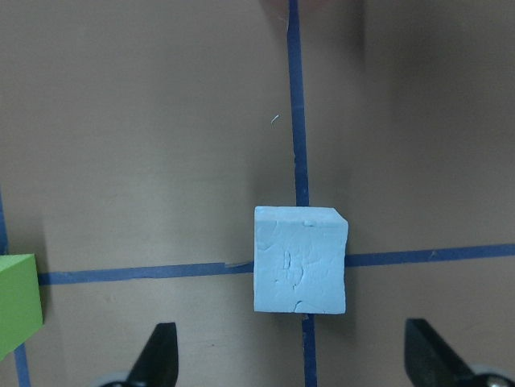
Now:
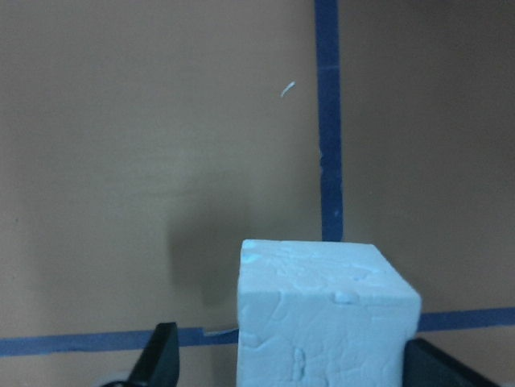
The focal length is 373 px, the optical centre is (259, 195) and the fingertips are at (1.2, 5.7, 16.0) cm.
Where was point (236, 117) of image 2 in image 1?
[246, 134]
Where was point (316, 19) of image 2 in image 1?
[290, 80]
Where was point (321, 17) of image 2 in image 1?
[293, 79]
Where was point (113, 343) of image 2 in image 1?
[168, 272]
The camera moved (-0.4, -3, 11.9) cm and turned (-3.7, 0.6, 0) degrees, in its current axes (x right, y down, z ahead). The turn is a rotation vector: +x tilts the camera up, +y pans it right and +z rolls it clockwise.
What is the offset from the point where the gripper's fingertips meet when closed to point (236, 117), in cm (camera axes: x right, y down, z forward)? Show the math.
Match in image 1: (246, 134)
Lens distortion: small
Without the rotation = (246, 134) rotated by (3.7, -0.6, 0) degrees = (242, 109)
Shift in y = 109 - 117 = -8 px, too small to triangulate
Depth by eye ≈ 16.5 cm
Right of the camera = (x - centre x) * depth / focal length = (236 - 259) * 16.5 / 373 = -1.0 cm
Down from the camera = (y - centre y) * depth / focal length = (117 - 195) * 16.5 / 373 = -3.5 cm
Offset = (right, down, depth) - fingertips = (-1.0, -3.5, 16.5) - (1.2, 5.7, 16.0) = (-2.2, -9.2, 0.5) cm
Between the fingers? no
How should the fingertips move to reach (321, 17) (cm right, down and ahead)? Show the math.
Match in image 1: (293, 79)
Lens distortion: small
Without the rotation = (293, 79) rotated by (3.7, -0.6, 0) degrees = (290, 52)
Shift in y = 52 - 17 = 35 px
Pixels from centre = 52 - 195 = -143 px
Depth = (focal length * move down - pixels from centre * move ahead) / shift = (373 * (-3) - (-143) * 11.9) / 35 = (-1119 - (-1701.7)) / 35 = 582.7 / 35 = 16.6 cm
Right of the camera = (x - centre x) * depth / focal length = (321 - 259) * 16.6 / 373 = 2.8 cm
Down from the camera = (y - centre y) * depth / focal length = (17 - 195) * 16.6 / 373 = -7.9 cm
Offset = (right, down, depth) - fingertips = (2.8, -7.9, 16.6) - (1.2, 5.7, 16.0) = (1.6, -13.6, 0.6) cm
Between the fingers? no
